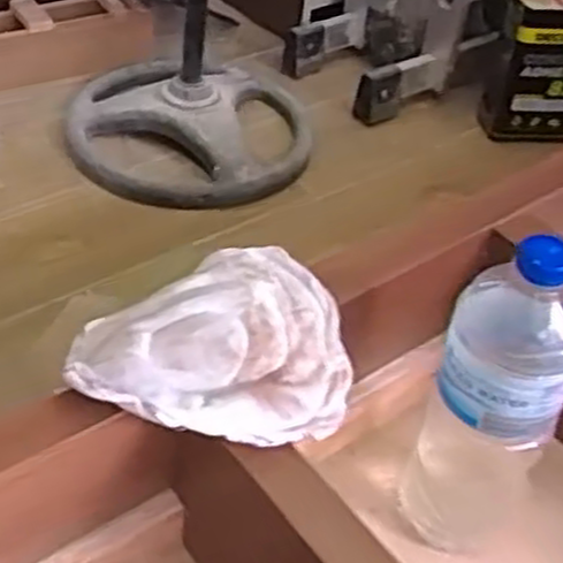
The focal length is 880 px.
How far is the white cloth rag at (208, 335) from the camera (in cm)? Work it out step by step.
Opposite edges: (62, 371), (354, 371)
Physical size ≈ 19.0 cm
Apparent size = 354 − 62 = 292 px
Depth = focal length × physical size / apparent size = 880 × 19.0 / 292 = 57.3 cm
